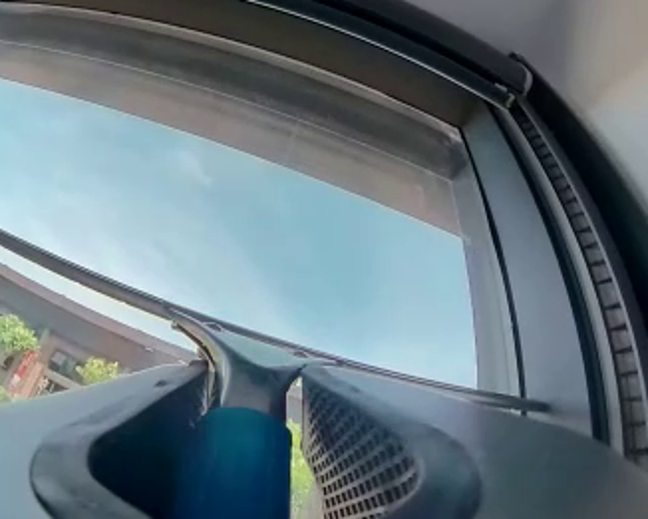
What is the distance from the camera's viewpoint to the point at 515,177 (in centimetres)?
26.3

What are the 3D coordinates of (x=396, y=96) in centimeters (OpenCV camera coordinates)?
(9.6, -19.6, 34.3)

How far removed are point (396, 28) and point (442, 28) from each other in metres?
0.07

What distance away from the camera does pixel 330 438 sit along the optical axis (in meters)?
0.09

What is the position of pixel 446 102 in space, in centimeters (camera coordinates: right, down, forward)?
(15.5, -18.4, 33.7)

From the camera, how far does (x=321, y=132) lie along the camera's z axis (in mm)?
381

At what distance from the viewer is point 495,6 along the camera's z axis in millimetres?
263

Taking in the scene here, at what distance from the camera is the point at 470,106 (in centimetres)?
33.5

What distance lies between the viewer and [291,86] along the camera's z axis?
0.34 m

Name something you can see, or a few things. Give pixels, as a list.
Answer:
- clear window glass (249, 203)
- long black blade (74, 273)

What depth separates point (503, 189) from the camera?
0.28 metres

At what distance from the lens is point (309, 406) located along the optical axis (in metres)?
0.10
